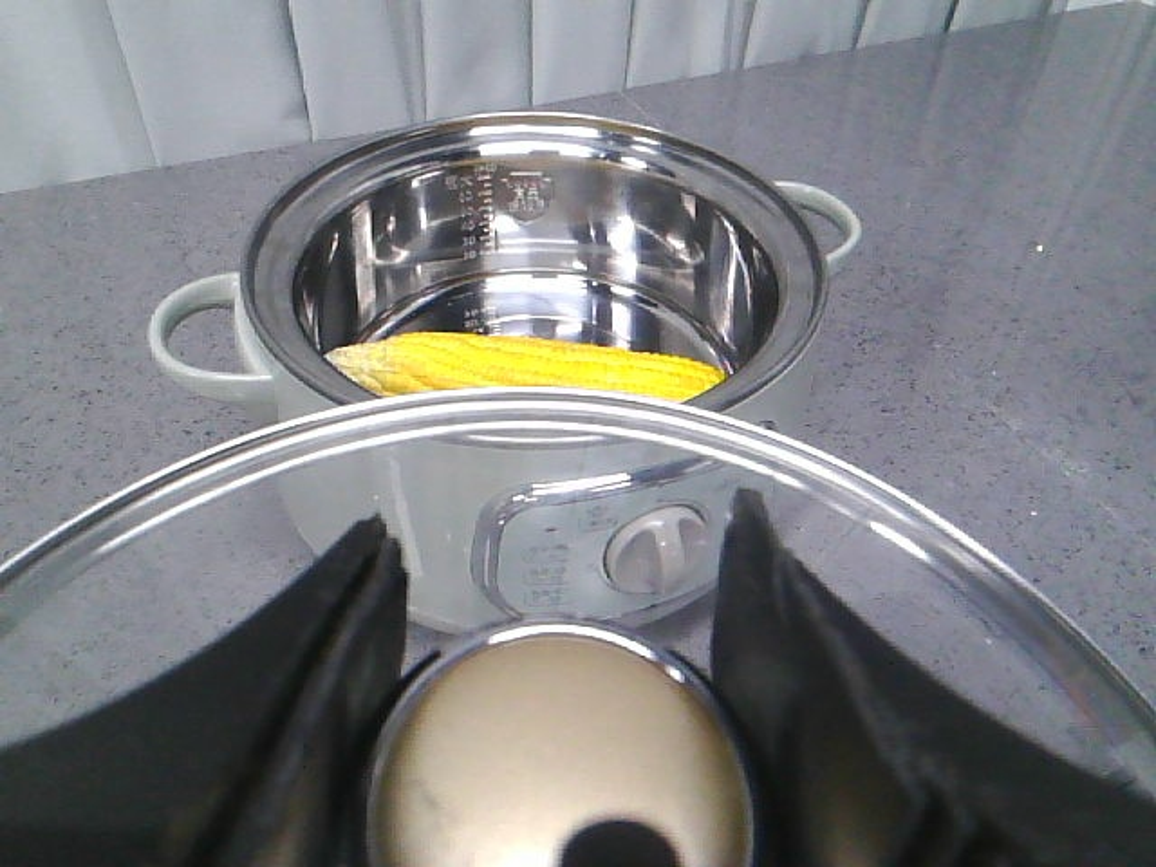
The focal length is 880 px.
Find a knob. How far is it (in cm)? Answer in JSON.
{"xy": [656, 551], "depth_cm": 31.3}
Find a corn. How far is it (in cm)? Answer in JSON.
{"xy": [410, 362], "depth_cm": 37.4}
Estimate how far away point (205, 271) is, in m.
0.572
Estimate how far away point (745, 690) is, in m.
0.111
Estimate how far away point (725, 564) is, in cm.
12.6
